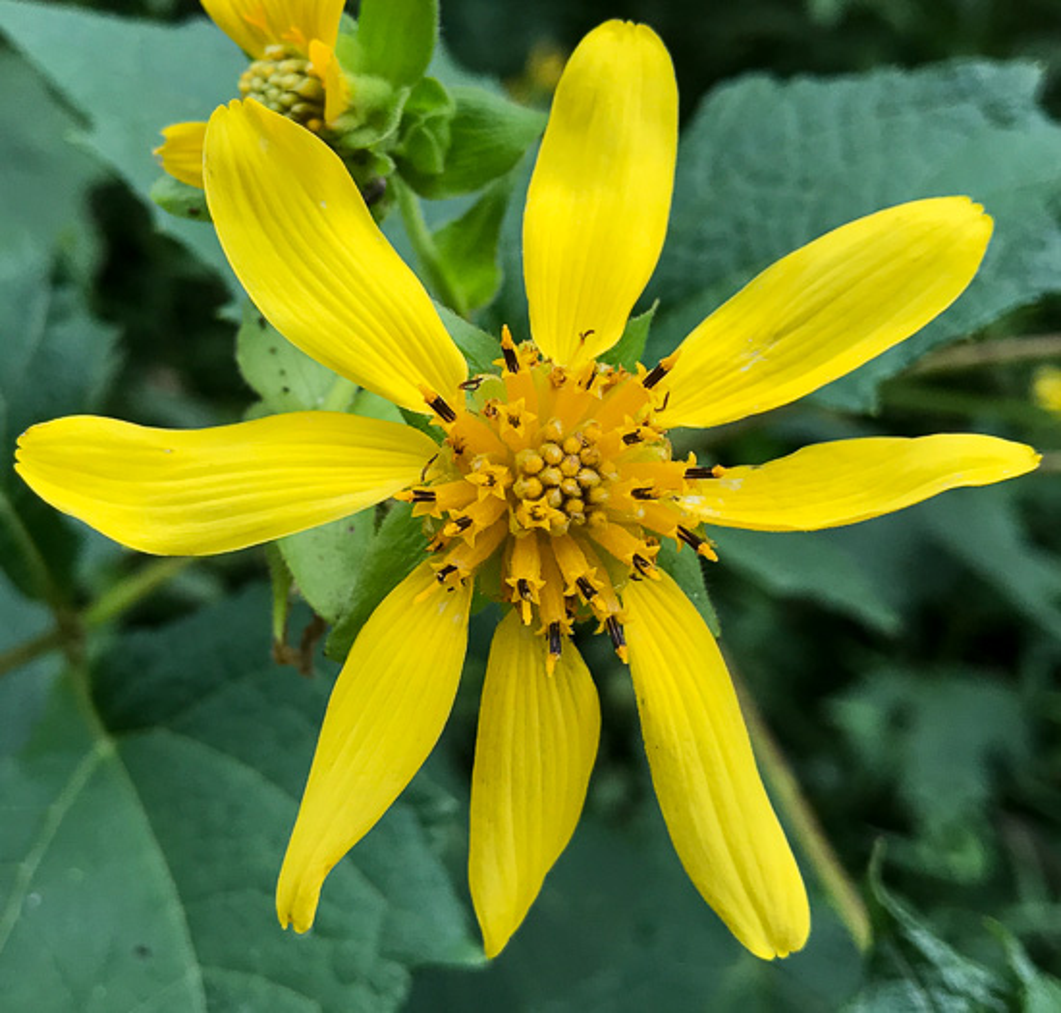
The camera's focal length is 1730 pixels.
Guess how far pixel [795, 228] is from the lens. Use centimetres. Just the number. 11.4
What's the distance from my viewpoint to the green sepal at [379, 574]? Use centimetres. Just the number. 9.1
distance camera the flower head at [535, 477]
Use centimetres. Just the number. 9.3
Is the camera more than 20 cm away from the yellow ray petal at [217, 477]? no
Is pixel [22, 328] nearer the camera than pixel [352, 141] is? no
